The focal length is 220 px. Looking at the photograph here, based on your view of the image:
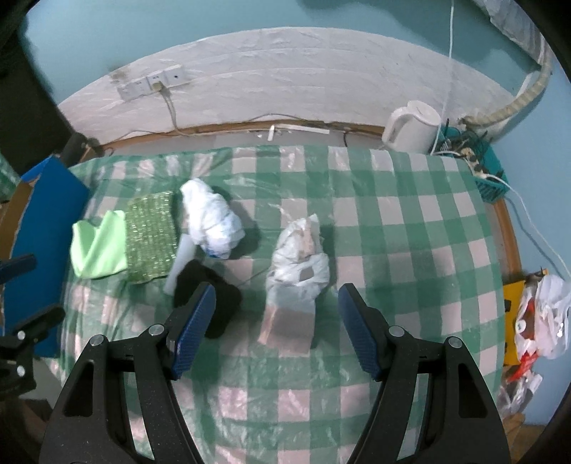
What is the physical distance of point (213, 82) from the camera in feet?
2.044

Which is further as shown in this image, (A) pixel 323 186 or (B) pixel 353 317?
(A) pixel 323 186

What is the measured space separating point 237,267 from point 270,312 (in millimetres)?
70

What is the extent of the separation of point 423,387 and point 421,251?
0.159m

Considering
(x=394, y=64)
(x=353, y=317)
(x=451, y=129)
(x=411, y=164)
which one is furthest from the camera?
(x=451, y=129)

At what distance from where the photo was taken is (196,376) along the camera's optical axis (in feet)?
0.583

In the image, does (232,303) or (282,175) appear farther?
(282,175)

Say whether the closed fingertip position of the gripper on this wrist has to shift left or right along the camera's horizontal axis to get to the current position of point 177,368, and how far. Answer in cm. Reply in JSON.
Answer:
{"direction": "left", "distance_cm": 3.5}

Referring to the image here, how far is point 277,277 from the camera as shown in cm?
18.4

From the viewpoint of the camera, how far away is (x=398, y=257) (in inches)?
8.49

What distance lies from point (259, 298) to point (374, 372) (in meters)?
0.164

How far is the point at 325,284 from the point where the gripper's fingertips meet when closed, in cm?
7.9

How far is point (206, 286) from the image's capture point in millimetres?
107

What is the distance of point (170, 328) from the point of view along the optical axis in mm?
73

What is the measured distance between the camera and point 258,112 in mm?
748

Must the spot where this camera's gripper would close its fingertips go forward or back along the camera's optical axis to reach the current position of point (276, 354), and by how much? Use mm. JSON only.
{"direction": "forward", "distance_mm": 60}

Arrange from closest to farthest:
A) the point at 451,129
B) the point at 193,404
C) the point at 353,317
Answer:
the point at 353,317 → the point at 193,404 → the point at 451,129

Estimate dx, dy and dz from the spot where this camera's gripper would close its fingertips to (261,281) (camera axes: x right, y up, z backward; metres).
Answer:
(-0.016, -0.015, -0.092)

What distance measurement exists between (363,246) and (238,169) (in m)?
0.173

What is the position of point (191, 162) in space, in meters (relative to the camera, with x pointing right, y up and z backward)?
(-0.111, 0.089, -0.264)

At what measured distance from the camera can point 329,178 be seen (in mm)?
250

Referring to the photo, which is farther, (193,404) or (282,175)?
(282,175)

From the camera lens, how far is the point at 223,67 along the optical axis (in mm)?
567

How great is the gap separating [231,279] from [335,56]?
0.687 meters

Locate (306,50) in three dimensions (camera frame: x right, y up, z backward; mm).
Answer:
(93, 546, -497)

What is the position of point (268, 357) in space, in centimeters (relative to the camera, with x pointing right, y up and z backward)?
(-0.8, -12.1, -18.8)

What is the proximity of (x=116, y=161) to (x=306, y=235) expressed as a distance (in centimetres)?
32.5
